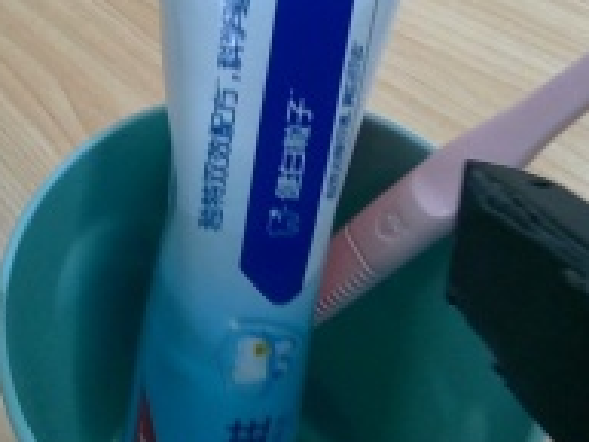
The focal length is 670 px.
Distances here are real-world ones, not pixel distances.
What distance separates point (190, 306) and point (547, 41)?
0.26 meters

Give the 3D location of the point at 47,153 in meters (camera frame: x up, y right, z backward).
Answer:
(0.026, -0.096, -0.245)

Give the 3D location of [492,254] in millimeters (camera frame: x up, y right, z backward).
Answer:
(-4, 23, -88)

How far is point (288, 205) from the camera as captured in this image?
103 millimetres

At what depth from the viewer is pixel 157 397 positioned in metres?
0.12

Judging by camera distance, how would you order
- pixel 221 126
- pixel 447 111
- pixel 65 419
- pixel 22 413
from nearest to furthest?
pixel 22 413 → pixel 221 126 → pixel 65 419 → pixel 447 111

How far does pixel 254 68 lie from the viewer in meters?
0.10

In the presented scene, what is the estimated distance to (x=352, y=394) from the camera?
173 mm

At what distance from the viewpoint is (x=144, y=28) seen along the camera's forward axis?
29.7cm

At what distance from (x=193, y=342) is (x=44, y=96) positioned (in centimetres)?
19.1

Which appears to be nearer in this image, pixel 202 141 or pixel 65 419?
pixel 202 141

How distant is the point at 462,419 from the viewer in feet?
0.43

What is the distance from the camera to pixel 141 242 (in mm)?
143

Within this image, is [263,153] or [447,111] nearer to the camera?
[263,153]

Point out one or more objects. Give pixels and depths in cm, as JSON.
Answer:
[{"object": "teal cup", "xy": [367, 431], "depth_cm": 17.2}]

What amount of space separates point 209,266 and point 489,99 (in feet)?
0.71

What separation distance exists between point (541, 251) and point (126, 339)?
0.318ft

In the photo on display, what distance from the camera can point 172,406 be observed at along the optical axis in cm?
11.5
